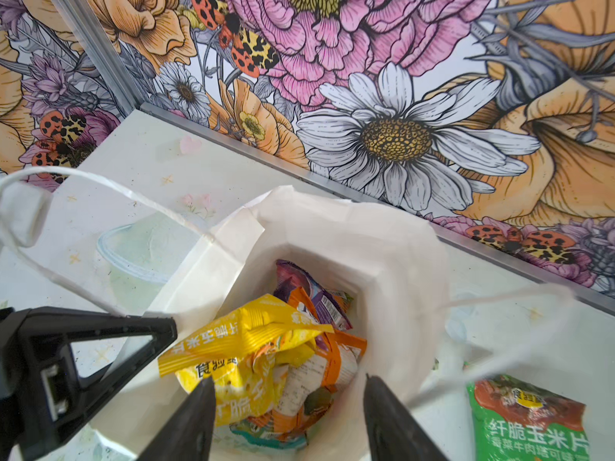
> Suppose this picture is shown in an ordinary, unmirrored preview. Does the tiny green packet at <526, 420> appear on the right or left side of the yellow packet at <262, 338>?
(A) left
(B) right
(B) right
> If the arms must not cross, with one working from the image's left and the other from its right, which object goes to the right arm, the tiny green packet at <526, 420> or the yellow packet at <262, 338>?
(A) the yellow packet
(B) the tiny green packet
(B) the tiny green packet
